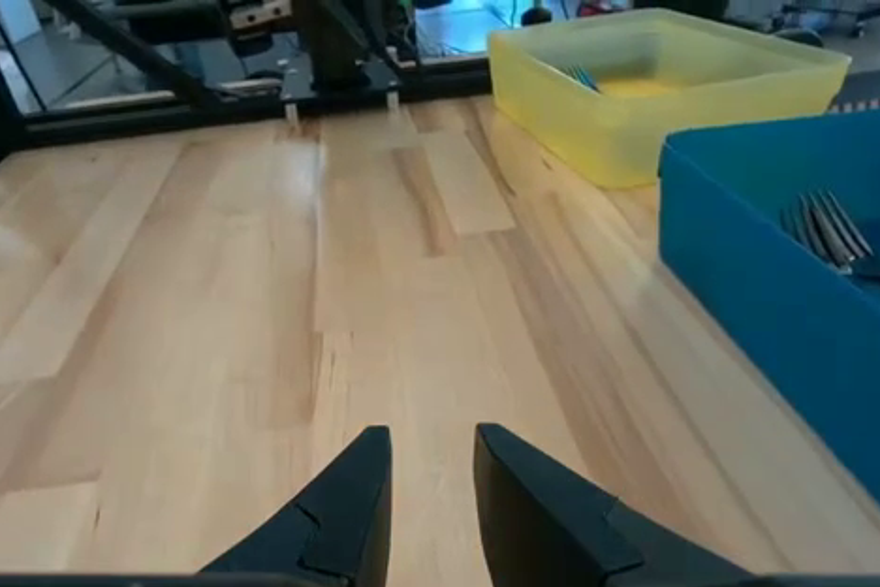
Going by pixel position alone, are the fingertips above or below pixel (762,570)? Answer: In the 2D image, the fingertips are above pixel (762,570).
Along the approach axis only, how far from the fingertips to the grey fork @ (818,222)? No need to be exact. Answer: It's 25cm.
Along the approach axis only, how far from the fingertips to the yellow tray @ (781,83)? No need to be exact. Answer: It's 35cm.
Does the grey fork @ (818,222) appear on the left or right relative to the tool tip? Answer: Right, judging by the image.
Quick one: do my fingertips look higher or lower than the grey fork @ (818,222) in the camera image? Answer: The fingertips are lower in the camera image.
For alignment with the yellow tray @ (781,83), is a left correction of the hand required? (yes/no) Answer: no
